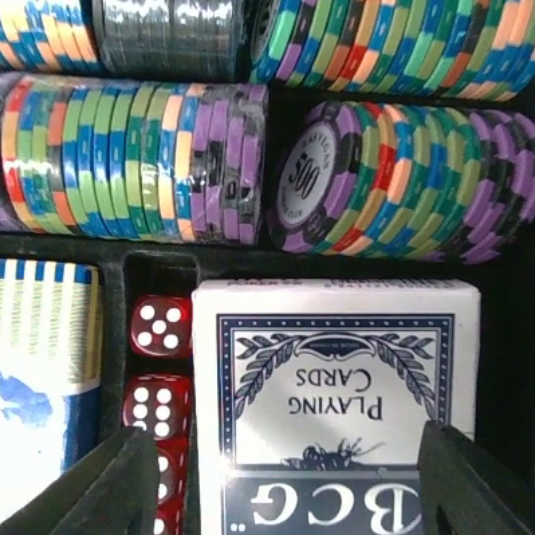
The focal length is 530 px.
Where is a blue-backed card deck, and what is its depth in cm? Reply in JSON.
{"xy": [325, 376], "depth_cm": 12.3}
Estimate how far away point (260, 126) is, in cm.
11.5
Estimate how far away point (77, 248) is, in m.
0.14
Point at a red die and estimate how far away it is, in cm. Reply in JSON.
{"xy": [161, 329], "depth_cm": 13.7}
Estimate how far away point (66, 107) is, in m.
0.12
